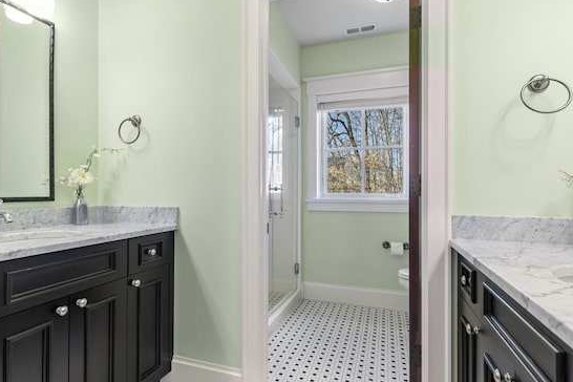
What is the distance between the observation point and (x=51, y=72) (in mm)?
1628

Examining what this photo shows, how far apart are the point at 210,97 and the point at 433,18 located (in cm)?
110

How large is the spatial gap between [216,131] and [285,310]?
174 centimetres

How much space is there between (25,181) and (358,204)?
2.42m

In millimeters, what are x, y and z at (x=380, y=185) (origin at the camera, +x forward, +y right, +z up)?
(3060, 901, 57)

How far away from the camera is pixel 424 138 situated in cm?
135

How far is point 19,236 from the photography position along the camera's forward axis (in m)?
1.33

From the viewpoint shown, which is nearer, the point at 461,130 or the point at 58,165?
the point at 461,130

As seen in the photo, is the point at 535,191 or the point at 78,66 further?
the point at 78,66

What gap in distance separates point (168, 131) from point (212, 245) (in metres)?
0.67

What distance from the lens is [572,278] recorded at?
0.91m

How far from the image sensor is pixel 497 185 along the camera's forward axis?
1287mm

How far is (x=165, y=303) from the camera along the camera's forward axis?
5.46ft

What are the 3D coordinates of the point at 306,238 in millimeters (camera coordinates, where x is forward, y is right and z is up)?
(3110, 197, -467)

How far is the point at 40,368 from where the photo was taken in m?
1.06

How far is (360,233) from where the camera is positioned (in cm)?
295

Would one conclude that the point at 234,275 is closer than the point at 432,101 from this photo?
No

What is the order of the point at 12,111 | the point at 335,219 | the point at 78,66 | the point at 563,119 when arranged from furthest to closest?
1. the point at 335,219
2. the point at 78,66
3. the point at 12,111
4. the point at 563,119

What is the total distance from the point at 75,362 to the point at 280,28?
2472mm

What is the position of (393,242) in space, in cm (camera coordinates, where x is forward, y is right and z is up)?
(285, 95, -46)

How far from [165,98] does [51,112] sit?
22.7 inches

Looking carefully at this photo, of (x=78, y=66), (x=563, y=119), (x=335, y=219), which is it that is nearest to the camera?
(x=563, y=119)

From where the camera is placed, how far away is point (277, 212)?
2.95 metres
